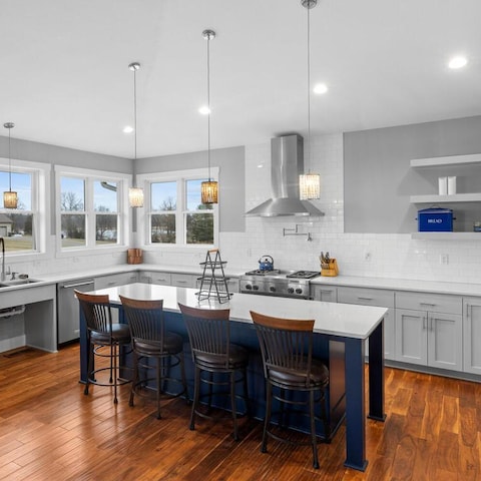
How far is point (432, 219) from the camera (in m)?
4.707
